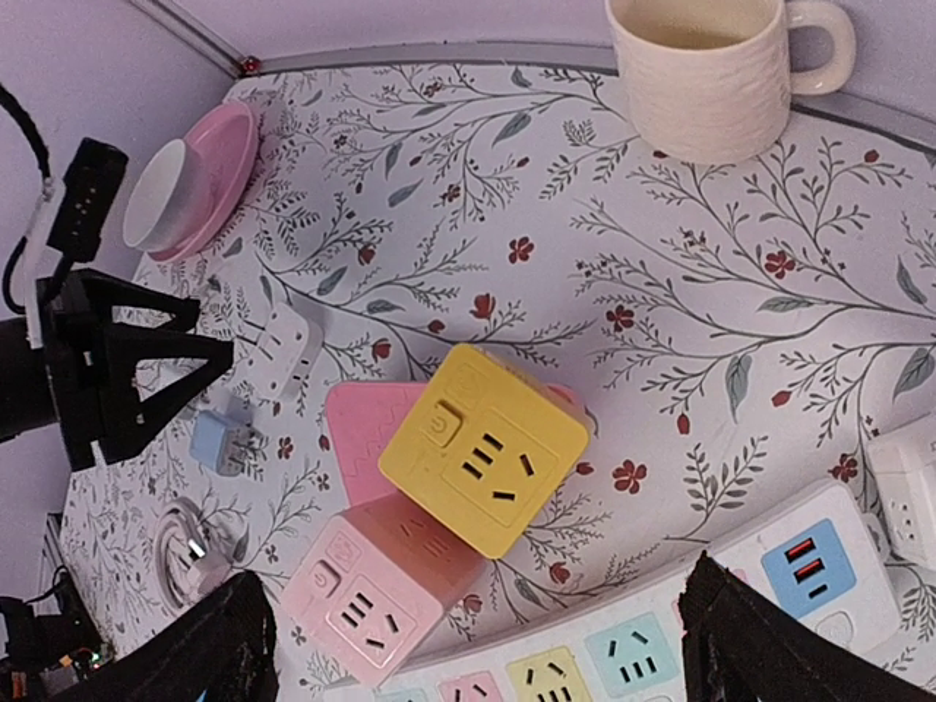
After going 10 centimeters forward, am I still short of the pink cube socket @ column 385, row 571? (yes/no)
No
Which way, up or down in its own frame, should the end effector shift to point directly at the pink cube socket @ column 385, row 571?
Down
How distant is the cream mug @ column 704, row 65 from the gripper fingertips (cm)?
22.1 centimeters
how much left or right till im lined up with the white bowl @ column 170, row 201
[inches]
10.9 inches to the left
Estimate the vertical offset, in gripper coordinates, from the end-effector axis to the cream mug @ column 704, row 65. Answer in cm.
12.4 centimeters up
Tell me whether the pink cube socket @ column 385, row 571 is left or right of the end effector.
Left
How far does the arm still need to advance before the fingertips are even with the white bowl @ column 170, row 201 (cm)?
35.0 centimeters
